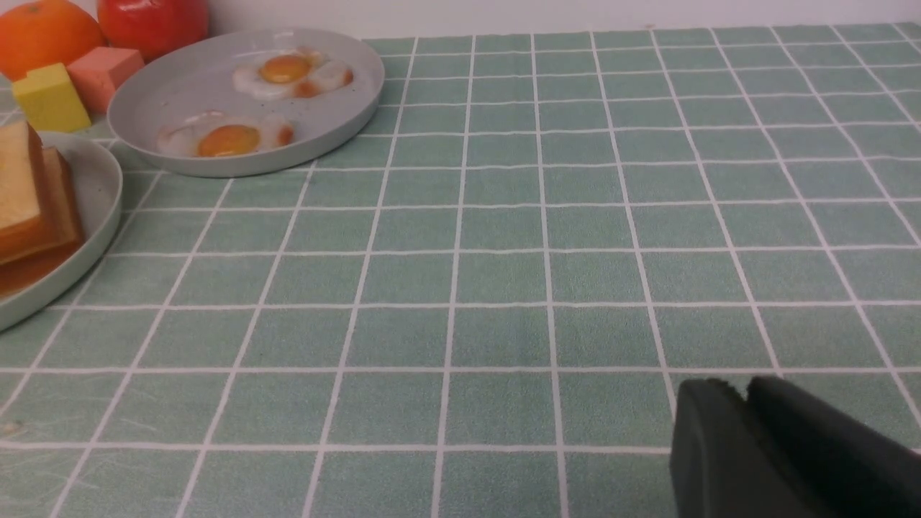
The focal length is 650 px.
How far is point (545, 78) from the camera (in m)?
0.49
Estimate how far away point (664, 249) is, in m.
0.34
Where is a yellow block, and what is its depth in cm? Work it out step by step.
Pixel: (46, 96)
Endpoints: (25, 115), (75, 91)
Span in the image = √((75 − 25)² + (115 − 91)²) = 55 px
Physical span ≈ 3.6 cm
Depth = focal length × physical span ÷ span in the image = 650 × 3.6 ÷ 55 = 42.5 cm
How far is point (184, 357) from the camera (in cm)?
30.6
